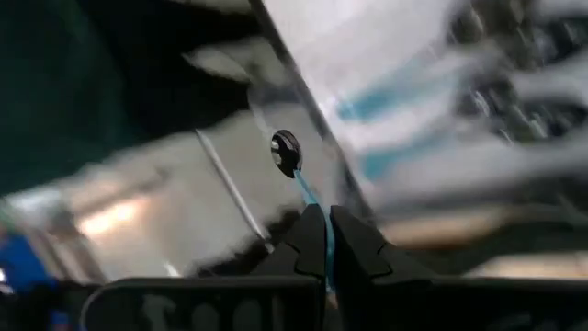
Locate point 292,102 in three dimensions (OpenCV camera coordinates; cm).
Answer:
(-0.6, -8.5, 38.9)

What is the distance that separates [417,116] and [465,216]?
115 mm

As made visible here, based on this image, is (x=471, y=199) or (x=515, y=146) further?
(x=471, y=199)

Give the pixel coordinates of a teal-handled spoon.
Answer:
(288, 157)

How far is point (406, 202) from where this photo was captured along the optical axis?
0.346 m

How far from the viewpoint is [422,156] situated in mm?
313

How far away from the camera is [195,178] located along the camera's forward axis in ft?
6.741

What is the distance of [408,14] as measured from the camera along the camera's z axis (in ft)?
0.889

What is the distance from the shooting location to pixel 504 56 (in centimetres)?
23.8

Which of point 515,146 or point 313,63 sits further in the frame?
point 313,63

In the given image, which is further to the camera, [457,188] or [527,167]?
[457,188]

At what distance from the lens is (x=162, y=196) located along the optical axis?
2.054 metres

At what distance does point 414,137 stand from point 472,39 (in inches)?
4.02

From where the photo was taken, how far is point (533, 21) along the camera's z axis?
0.722ft

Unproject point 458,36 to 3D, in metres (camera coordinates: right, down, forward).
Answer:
(0.137, -0.111, 0.250)

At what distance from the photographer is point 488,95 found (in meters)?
0.252

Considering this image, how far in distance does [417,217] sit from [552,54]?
0.634 feet

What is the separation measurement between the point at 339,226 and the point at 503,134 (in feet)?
0.800
